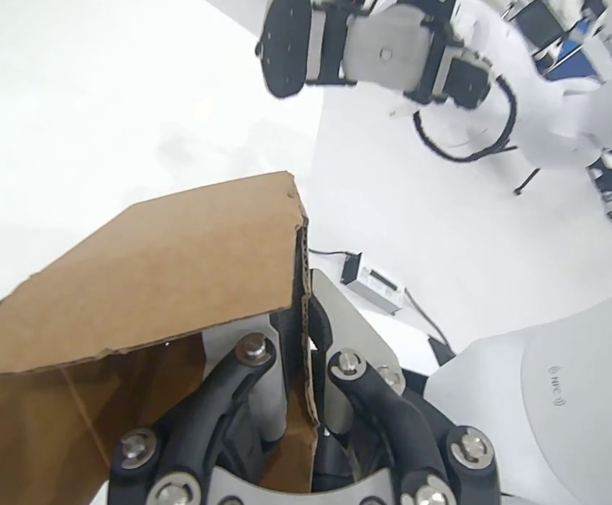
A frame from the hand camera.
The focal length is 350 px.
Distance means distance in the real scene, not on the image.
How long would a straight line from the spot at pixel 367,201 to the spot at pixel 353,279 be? 0.568 m
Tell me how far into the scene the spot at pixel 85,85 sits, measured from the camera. 0.385 m
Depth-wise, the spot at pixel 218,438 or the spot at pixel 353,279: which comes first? The spot at pixel 218,438
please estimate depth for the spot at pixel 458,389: 0.411 m
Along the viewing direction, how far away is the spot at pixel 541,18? 3.095 m
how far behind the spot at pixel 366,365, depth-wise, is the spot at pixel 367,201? 1.618 m
